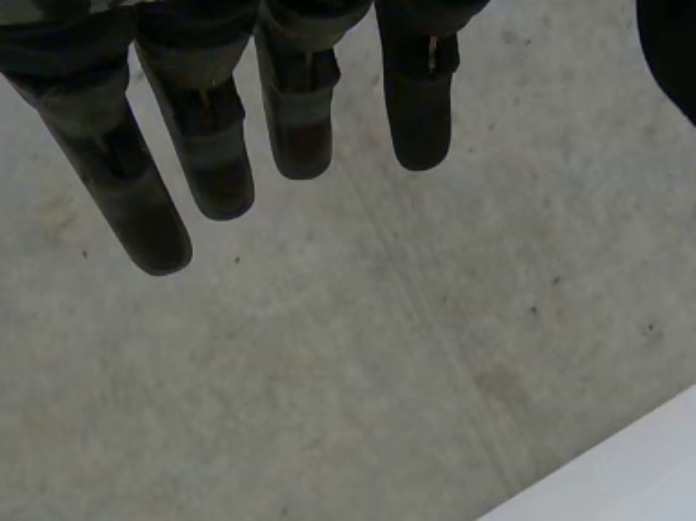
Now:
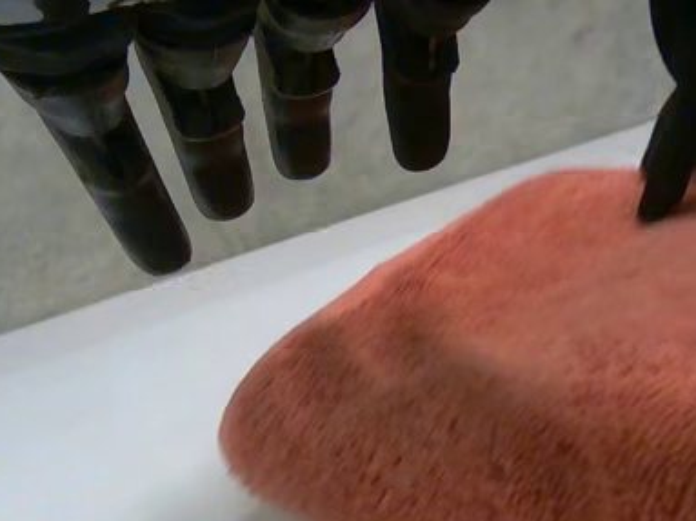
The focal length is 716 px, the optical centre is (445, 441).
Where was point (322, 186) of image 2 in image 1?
[579, 414]
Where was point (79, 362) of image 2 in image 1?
out of view
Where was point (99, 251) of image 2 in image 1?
[407, 514]
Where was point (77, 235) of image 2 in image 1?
[389, 504]
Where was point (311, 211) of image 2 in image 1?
[574, 438]
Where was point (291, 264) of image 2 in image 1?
[581, 492]
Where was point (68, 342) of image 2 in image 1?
out of view
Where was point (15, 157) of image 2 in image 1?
[338, 452]
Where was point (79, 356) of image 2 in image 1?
out of view
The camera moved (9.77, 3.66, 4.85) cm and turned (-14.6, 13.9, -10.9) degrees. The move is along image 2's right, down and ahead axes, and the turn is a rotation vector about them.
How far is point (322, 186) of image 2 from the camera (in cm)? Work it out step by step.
Same point in image 1: (579, 414)
Lens distortion: small
Corrected for the turn = (579, 414) rotated by (14.6, -13.9, 10.9) degrees = (426, 238)
Disparity in x = 426 − 322 = 104 px
Pixels from centre = 426 − 445 = -19 px
Depth = (focal length × move right − pixels from centre × move ahead) / disparity = (716 × 9.77 − (-19) × 4.85) / 104 = (6995.32 − (-92.15)) / 104 = 7087.47 / 104 = 68.1 cm
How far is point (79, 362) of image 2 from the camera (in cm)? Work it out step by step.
Same point in image 1: out of view, so can't triangulate
Depth by eye ≈ 49.6 cm
